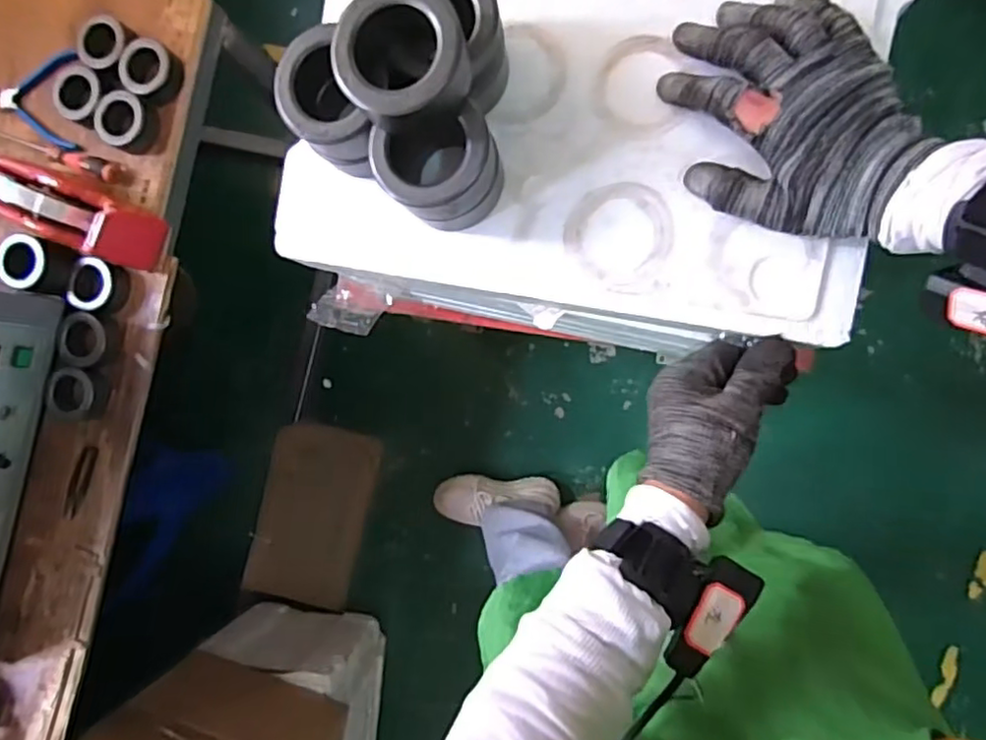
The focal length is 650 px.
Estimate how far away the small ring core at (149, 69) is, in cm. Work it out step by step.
Endpoints: (120, 55), (182, 83)
Real size ≈ 8.6 cm
Size in pixels = √((182 - 120)² + (83 - 55)²) = 68 px
Distance from the camera = focal length × real size / size in pixels = 650 × 8.6 / 68 = 82.2 cm
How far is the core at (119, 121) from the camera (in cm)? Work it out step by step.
Endpoints: (94, 110), (149, 129)
Real size ≈ 7.2 cm
Size in pixels = √((149 - 94)² + (129 - 110)²) = 58 px
Distance from the camera = focal length × real size / size in pixels = 650 × 7.2 / 58 = 80.7 cm
